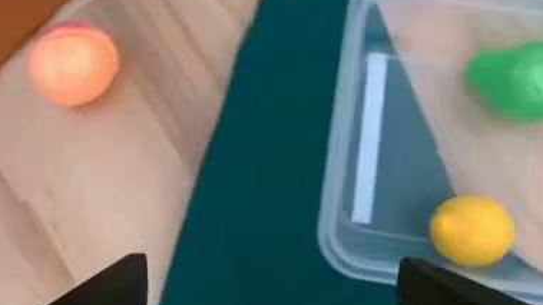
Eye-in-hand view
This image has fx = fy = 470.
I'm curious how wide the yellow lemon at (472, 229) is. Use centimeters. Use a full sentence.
The width across the yellow lemon at (472, 229) works out to 5 centimeters.
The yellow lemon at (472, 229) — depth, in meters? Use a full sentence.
The distance between the lens and the yellow lemon at (472, 229) is 0.27 meters.
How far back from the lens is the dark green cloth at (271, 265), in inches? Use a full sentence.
The dark green cloth at (271, 265) lies at roughly 12 inches from the camera.
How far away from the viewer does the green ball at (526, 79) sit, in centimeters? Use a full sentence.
The camera sees the green ball at (526, 79) at a depth of 27 centimeters.
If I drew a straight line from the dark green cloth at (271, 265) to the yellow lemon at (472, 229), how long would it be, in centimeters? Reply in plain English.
Straight-line distance, the dark green cloth at (271, 265) to the yellow lemon at (472, 229): 12 centimeters.
